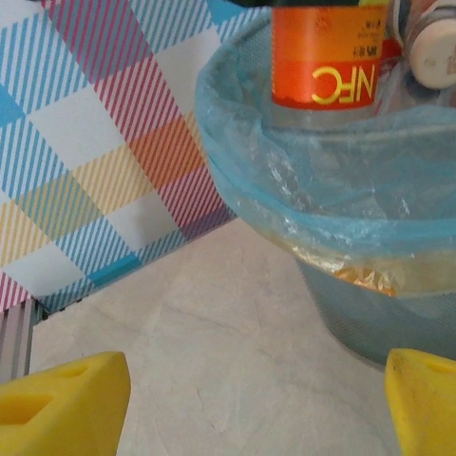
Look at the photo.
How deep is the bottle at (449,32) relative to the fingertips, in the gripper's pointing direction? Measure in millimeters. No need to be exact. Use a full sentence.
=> The approach-axis offset between the TCP and the bottle at (449,32) is 186 mm.
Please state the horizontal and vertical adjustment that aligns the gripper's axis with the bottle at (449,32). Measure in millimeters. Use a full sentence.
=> The gripper should go 118 mm to the right and 80 mm up.
